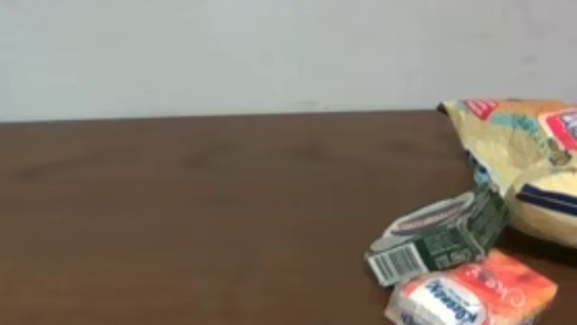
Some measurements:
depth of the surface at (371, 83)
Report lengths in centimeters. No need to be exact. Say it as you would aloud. sixty-two centimetres
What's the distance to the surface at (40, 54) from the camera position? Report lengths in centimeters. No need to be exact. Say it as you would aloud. fifty-seven centimetres
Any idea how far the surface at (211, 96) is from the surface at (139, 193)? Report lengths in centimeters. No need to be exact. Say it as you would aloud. fifteen centimetres
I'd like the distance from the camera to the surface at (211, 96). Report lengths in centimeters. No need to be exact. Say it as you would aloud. sixty-one centimetres
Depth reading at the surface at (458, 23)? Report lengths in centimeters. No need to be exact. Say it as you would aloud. sixty centimetres
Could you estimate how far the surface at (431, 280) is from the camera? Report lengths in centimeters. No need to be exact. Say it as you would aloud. thirty-six centimetres
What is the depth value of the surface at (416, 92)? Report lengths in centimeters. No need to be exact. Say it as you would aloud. sixty-three centimetres
